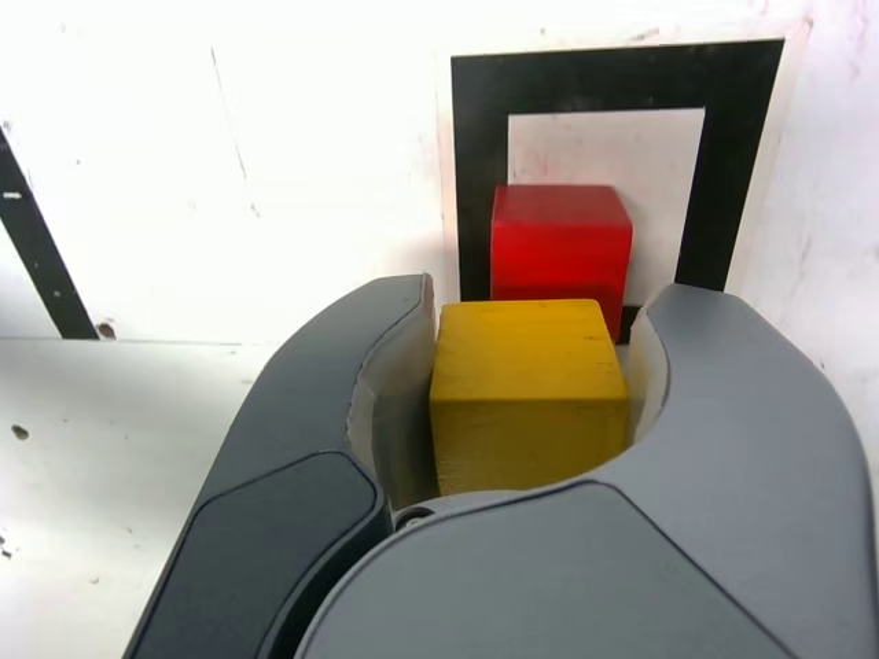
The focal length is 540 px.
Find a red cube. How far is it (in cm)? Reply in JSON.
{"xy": [559, 236], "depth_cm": 15.2}
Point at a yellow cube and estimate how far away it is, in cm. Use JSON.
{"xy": [544, 422], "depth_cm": 10.9}
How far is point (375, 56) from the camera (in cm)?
17.0
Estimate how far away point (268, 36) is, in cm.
17.1
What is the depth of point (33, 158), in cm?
20.4
